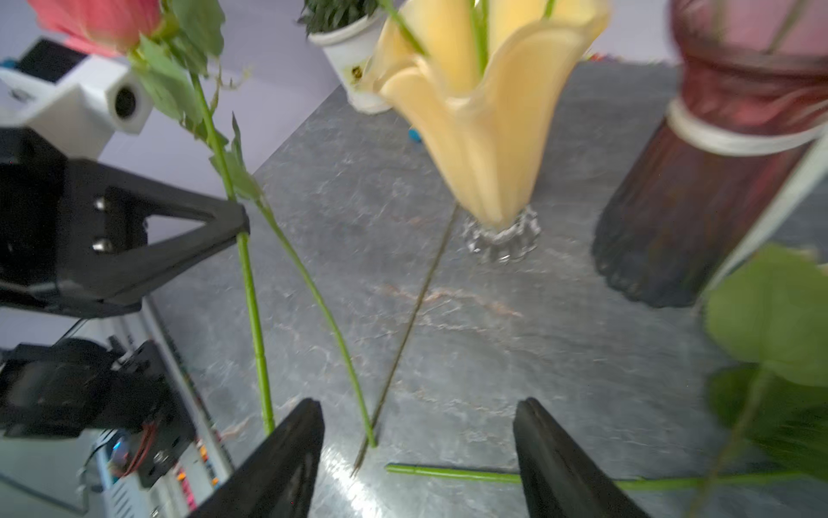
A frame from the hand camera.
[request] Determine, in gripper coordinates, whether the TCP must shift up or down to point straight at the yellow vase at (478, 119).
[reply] It's up.
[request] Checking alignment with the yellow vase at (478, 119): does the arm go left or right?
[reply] I'm going with right.
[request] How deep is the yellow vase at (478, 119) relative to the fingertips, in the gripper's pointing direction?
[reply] Approx. 4.6 inches.
